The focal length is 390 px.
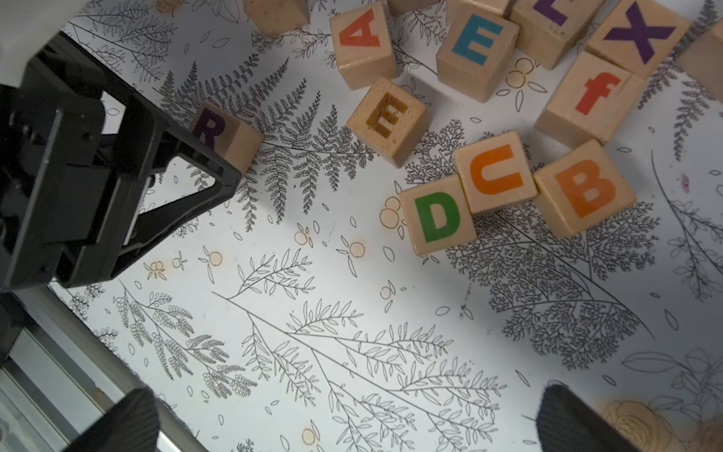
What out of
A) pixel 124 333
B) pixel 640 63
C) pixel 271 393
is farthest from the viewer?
pixel 124 333

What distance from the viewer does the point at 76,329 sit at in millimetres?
261

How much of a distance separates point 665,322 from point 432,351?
4.14 inches

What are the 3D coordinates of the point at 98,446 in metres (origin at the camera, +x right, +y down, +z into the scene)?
(-0.051, 0.039, 0.077)

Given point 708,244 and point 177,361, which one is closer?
point 708,244

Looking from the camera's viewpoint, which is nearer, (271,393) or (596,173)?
(596,173)

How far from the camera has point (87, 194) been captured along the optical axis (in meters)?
0.130

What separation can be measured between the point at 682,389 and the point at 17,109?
0.917 ft

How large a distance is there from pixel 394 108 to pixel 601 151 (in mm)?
92

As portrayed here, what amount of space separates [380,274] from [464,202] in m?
0.062

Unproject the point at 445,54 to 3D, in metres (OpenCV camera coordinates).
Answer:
(0.041, -0.079, 0.187)

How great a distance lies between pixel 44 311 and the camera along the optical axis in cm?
26.6

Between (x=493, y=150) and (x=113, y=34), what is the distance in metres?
0.275

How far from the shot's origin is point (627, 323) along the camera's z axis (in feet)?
0.633

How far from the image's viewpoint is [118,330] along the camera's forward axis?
0.251m

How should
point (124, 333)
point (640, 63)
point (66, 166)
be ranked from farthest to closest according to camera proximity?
point (124, 333) → point (640, 63) → point (66, 166)

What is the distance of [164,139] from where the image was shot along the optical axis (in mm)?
159

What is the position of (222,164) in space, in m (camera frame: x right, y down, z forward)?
(-0.069, -0.029, 0.189)

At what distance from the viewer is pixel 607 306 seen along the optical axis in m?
0.195

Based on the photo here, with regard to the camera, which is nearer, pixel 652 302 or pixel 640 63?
pixel 640 63

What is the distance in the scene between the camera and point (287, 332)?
0.745ft

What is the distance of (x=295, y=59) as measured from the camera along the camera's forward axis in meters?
0.236

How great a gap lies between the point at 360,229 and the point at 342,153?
4.3cm
